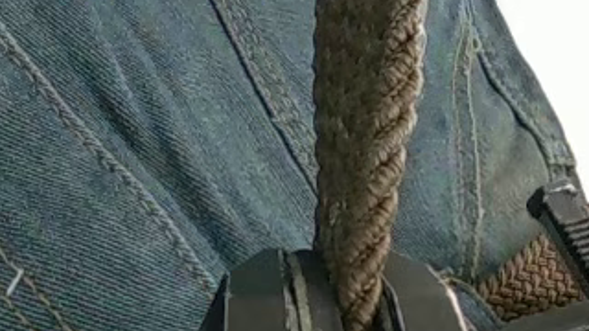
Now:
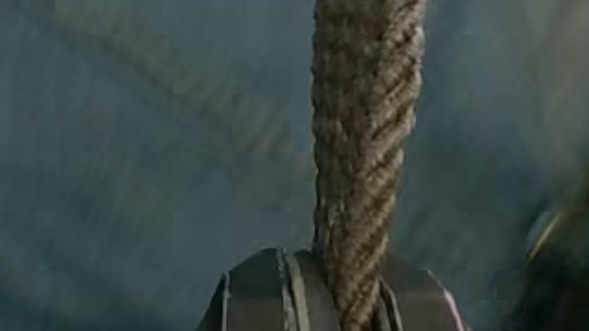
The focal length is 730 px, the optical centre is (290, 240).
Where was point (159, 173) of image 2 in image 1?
hidden
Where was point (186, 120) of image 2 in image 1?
hidden
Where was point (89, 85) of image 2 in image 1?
out of view
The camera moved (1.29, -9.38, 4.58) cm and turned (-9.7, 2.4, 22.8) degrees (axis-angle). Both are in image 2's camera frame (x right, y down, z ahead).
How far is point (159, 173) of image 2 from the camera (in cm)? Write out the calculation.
Match in image 1: hidden, so can't triangulate
Estimated depth ≈ 17.5 cm
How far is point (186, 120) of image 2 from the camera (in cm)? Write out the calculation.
Match in image 1: hidden, so can't triangulate
Estimated depth ≈ 18.4 cm
